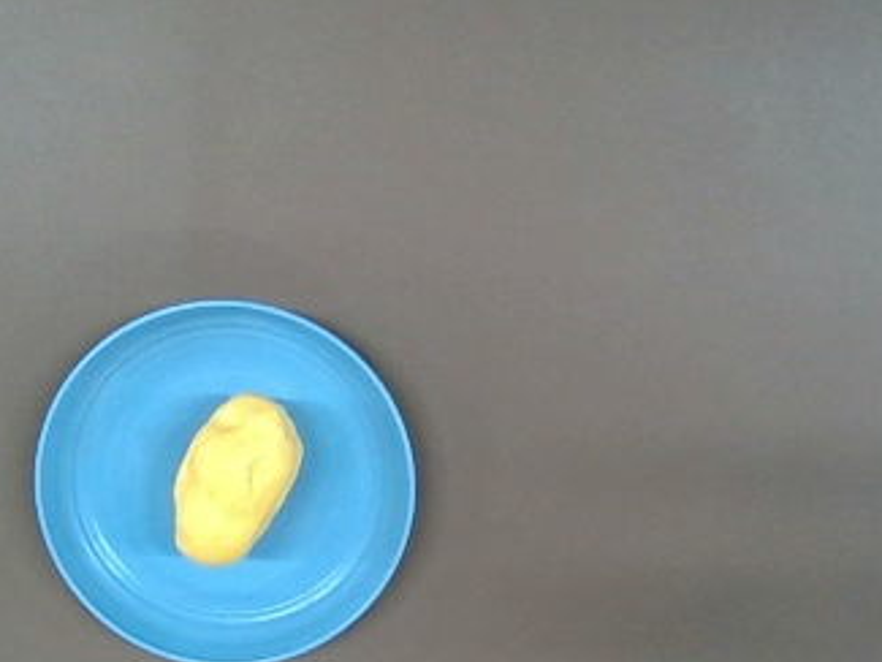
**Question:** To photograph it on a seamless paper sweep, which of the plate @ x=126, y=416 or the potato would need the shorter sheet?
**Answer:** the potato

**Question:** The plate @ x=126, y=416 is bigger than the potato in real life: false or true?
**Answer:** true

